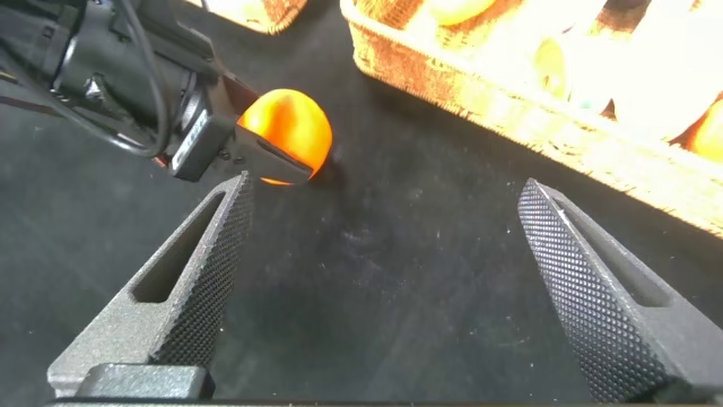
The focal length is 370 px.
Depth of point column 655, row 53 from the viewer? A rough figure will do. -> About 242 mm
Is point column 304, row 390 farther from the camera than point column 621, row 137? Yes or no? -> Yes
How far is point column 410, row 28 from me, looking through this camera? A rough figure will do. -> About 364 mm
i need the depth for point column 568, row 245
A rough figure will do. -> About 98 mm
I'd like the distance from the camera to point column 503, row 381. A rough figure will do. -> About 262 mm
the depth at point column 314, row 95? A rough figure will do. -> About 357 mm
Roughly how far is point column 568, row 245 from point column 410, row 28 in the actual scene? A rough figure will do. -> About 326 mm
